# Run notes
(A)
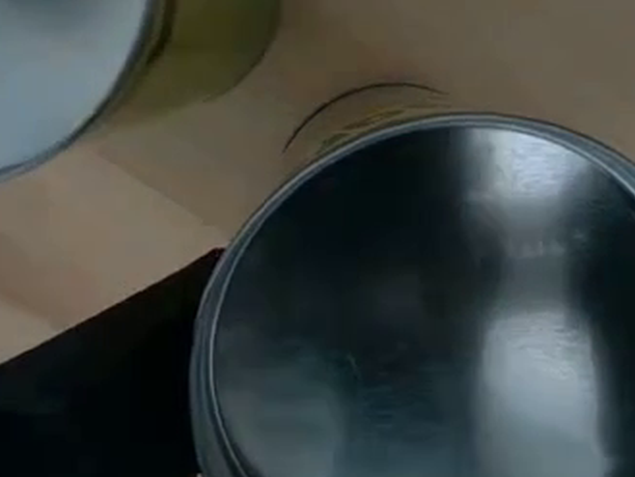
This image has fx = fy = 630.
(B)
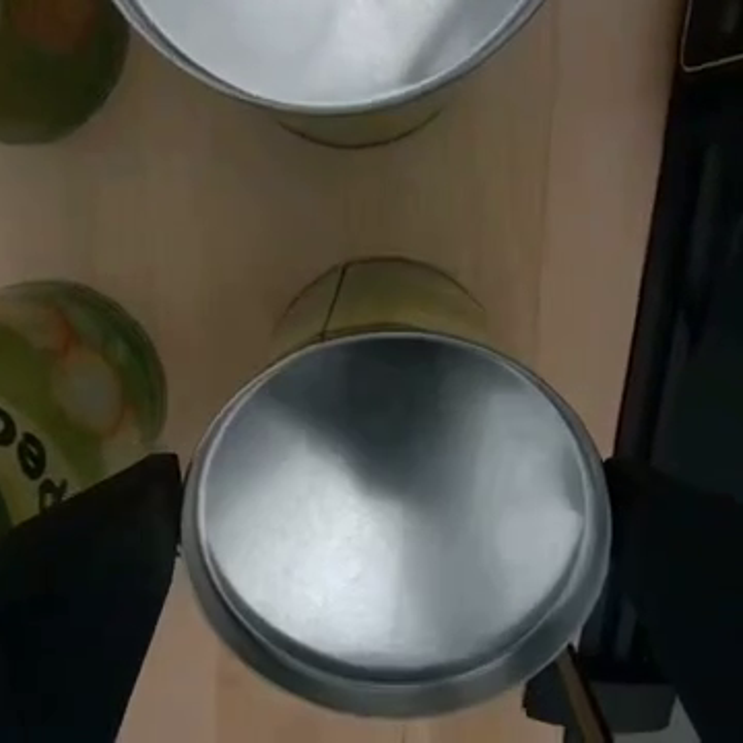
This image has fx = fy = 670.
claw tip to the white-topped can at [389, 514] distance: 0.5 centimetres
